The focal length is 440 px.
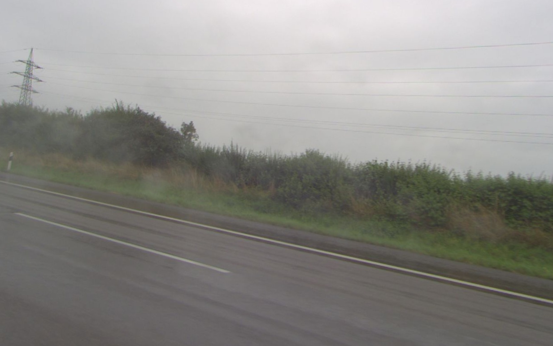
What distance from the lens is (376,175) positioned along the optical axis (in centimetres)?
1850

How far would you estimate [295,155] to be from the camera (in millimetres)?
21801

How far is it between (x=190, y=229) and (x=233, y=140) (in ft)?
42.0

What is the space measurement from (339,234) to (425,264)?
4101 mm

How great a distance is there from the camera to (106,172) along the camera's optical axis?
2555cm

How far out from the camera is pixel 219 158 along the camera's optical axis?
2315 centimetres

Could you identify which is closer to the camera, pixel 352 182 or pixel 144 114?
pixel 352 182

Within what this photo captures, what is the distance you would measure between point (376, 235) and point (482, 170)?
5.52m

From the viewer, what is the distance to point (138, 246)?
25.6 feet

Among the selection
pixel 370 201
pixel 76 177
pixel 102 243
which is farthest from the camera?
pixel 76 177

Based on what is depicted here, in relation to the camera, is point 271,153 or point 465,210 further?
point 271,153

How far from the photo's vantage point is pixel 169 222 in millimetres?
11927

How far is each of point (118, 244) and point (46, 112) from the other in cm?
3156

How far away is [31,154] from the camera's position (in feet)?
101

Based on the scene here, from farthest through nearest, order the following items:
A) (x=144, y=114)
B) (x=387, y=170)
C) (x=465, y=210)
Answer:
(x=144, y=114) → (x=387, y=170) → (x=465, y=210)

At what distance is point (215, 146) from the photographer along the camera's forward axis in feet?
80.7

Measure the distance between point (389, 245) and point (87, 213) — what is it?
8.56 metres

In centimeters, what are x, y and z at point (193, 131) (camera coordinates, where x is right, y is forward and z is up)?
(-486, 2606, 234)

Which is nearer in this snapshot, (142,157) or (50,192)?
(50,192)

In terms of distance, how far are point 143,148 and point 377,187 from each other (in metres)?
14.3

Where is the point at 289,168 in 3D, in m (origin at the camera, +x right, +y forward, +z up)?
(0.62, 21.50, 0.19)

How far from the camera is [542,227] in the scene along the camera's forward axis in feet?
48.0

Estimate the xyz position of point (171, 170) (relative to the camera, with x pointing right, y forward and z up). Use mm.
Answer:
(-5684, 24129, 156)
